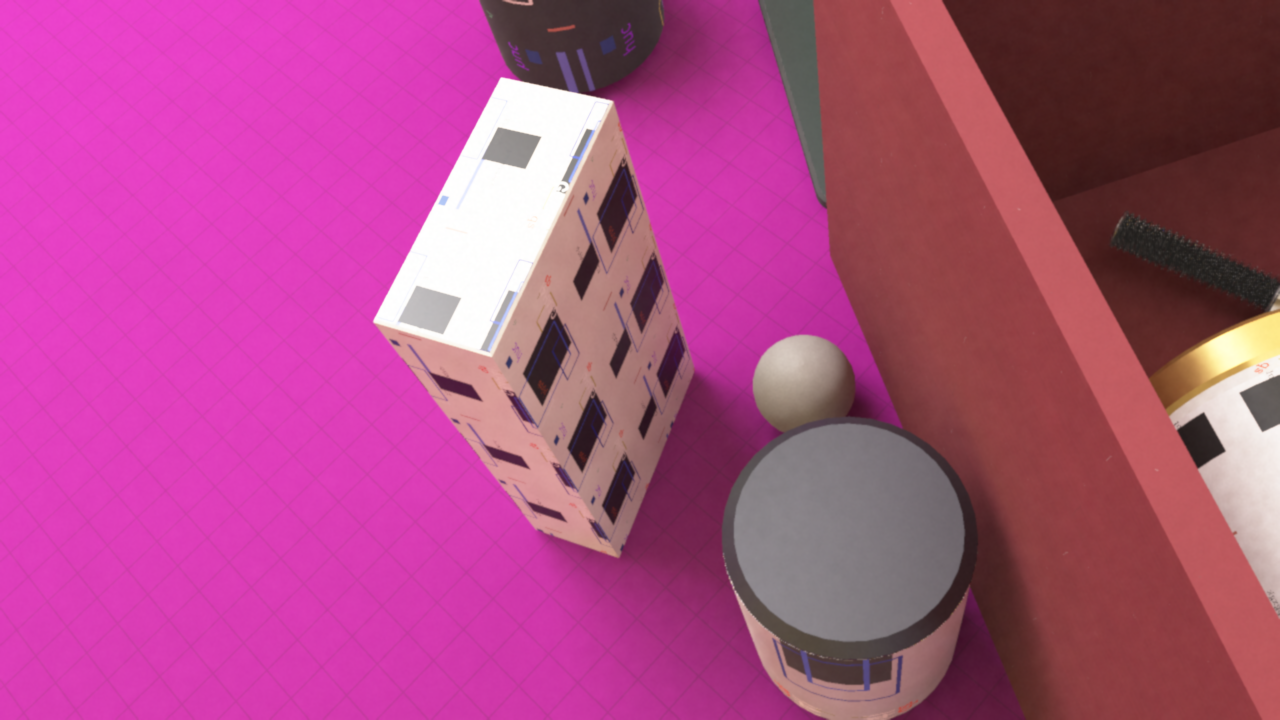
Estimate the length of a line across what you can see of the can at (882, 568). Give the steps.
Real size ≈ 7.0 cm
Opposite edges: (726, 568), (974, 568)
Size in pixels = 974 − 726 = 248 px
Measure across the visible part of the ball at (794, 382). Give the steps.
Real size ≈ 3.8 cm
Opposite edges: (754, 393), (851, 367)
Size in pixels = √((851 − 754)² + (393 − 367)²) = 100 px
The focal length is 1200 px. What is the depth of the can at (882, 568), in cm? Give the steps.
Distance = focal length × real size / size in pixels = 1200 × 7.0 / 248 = 33.9 cm
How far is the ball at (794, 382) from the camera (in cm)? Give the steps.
Distance = focal length × real size / size in pixels = 1200 × 3.8 / 100 = 45.6 cm
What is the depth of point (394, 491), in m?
0.502
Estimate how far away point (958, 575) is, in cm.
33.7
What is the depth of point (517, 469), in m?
0.409
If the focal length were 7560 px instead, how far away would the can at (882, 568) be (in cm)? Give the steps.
Distance = focal length × real size / size in pixels = 7560 × 7.0 / 248 = 213.4 cm
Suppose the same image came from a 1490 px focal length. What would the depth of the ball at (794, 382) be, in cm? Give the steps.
Distance = focal length × real size / size in pixels = 1490 × 3.8 / 100 = 56.6 cm
